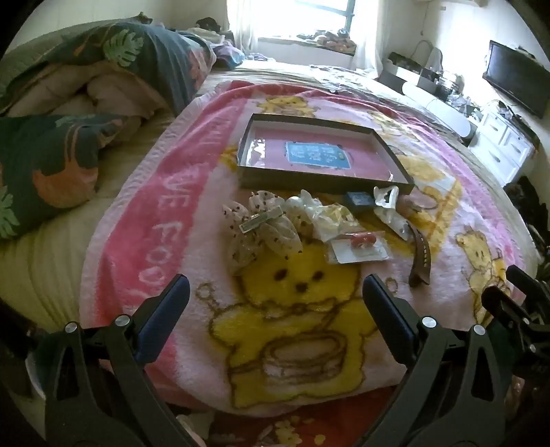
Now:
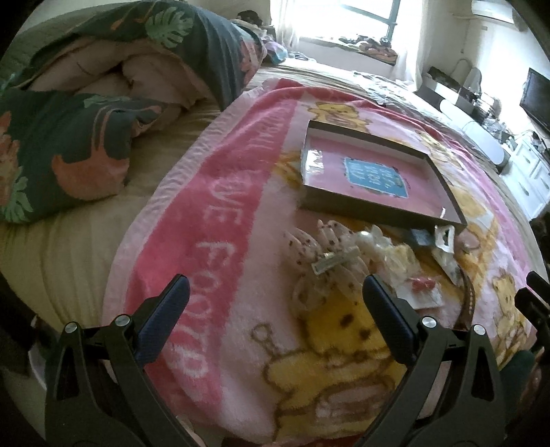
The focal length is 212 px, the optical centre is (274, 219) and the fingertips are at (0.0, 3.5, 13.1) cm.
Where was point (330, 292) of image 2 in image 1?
[258, 248]
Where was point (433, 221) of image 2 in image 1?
[372, 183]
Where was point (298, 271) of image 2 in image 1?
[231, 234]
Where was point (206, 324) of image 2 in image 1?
[160, 288]
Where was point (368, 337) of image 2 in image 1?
[306, 290]
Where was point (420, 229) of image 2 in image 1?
[359, 192]
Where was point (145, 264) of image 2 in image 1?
[111, 248]
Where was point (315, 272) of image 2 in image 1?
[242, 231]
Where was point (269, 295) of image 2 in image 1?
[210, 259]
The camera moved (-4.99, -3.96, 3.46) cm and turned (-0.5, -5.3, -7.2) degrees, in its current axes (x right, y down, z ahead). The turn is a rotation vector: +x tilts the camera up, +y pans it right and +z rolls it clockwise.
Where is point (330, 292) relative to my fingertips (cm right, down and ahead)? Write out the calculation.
Same point in image 1: (258, 248)
Lens distortion: too large to triangulate
Estimated depth ~ 18.3 cm
Right of the camera ~ 5.2 cm
Down from the camera ~ 6.8 cm
From the fingertips = (right, down, depth) - fingertips = (5.2, 6.8, 18.3) - (0.0, 3.5, 13.1) = (5.2, 3.3, 5.2) cm
Between the fingers? no
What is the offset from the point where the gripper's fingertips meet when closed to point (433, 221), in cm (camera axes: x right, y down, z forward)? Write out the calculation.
Same point in image 1: (372, 183)
Lens distortion: too large to triangulate
Estimated depth ~ 25.2 cm
Right of the camera ~ 23.8 cm
Down from the camera ~ 0.3 cm
From the fingertips = (right, down, depth) - fingertips = (23.8, 0.3, 25.2) - (0.0, 3.5, 13.1) = (23.8, -3.2, 12.1) cm
Between the fingers? no
